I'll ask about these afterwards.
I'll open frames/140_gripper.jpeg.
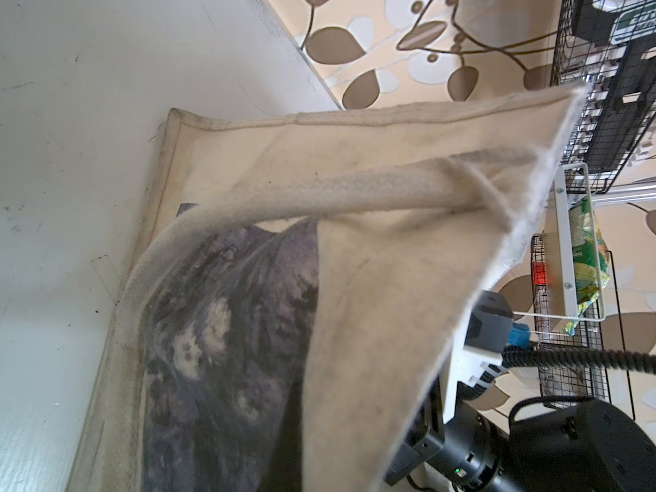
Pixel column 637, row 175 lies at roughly 69.4 cm from the camera.
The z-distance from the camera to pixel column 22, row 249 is 18.0 cm.
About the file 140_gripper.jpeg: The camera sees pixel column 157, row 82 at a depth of 26.2 cm.
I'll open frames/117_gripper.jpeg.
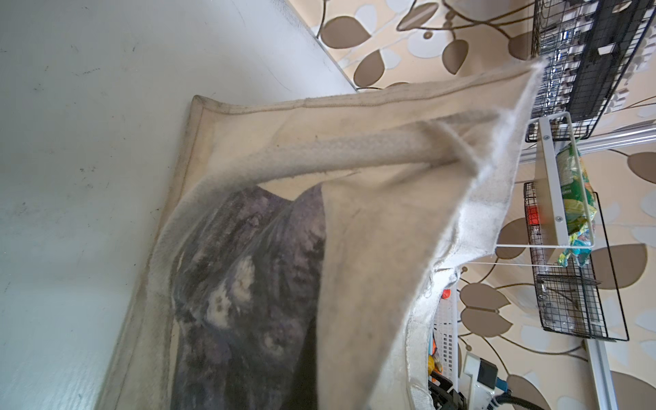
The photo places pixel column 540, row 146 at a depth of 39.0 cm.
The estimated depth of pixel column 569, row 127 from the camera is 37.2 cm.
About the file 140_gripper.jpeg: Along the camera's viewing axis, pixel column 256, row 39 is 37.6 cm out.
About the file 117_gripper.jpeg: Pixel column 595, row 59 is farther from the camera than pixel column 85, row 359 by 11.6 cm.
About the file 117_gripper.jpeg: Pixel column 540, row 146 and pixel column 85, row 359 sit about 63.3 cm from each other.
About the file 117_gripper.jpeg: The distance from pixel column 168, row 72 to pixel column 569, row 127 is 58.2 cm.
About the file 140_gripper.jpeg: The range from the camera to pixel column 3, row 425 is 16.8 cm.
